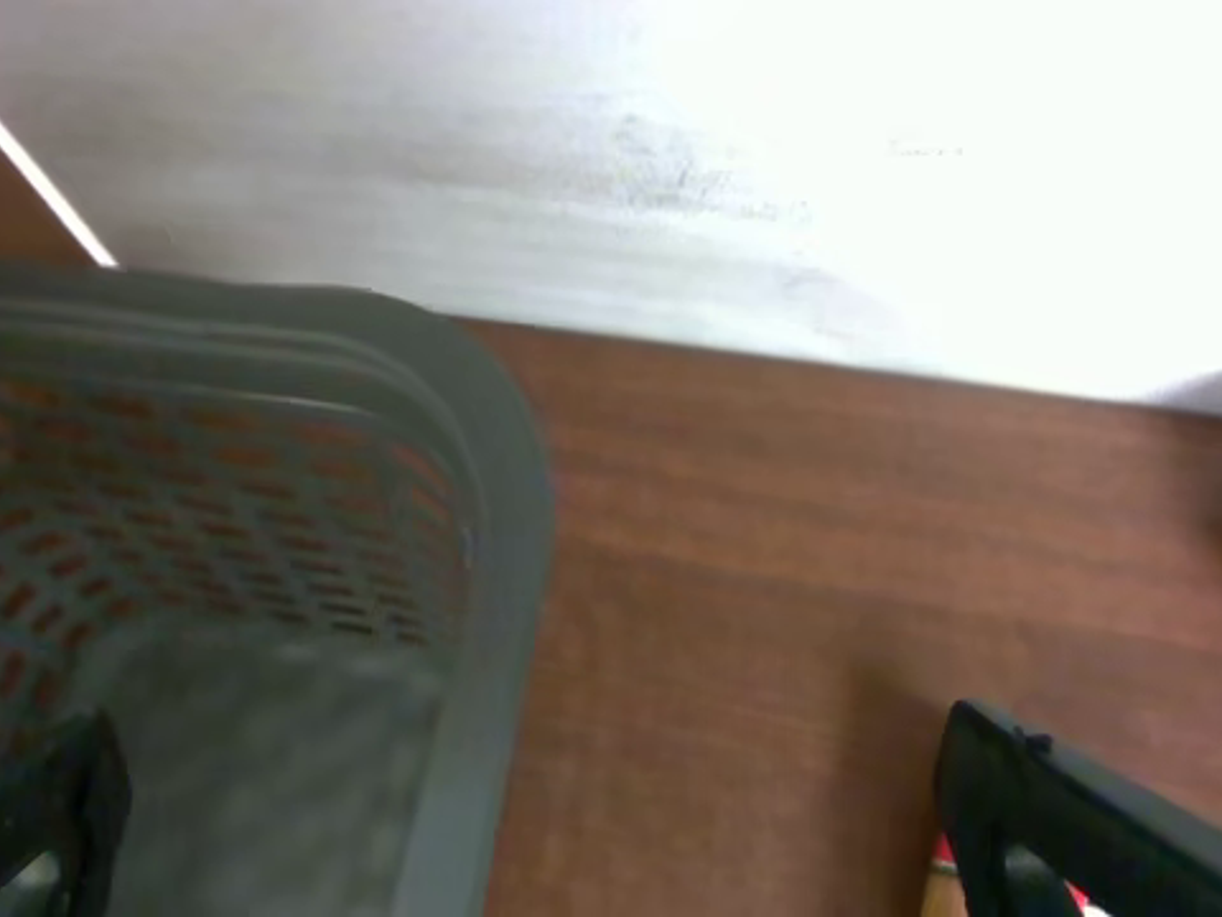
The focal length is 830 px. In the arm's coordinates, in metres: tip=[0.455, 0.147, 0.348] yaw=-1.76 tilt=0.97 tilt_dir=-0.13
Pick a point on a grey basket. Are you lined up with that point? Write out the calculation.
Grey basket: pixel (159, 497)
Going straight down, the gripper lands at: (592, 886)
Offset right in the image ~ -0.165 m
Offset up in the image ~ 0.129 m
Image right, in the arm's axes = (cos(yaw), sin(yaw)) = (cos(-1.76), sin(-1.76)) = (-0.188, -0.982)
Image up, in the arm's axes = (-sin(yaw), cos(yaw)) = (0.982, -0.188)
Move = offset right * image right + offset up * image up = -0.165 * (-0.188, -0.982) + 0.129 * (0.982, -0.188) = (0.158, 0.138) m
Target = tip + move = (0.455, 0.147) + (0.158, 0.138) = (0.613, 0.285) m
Distance to move = sqrt(0.158**2 + 0.138**2) = 0.210 m
Lined up (within 0.02 m)? 0.210 >= 0.02, so no
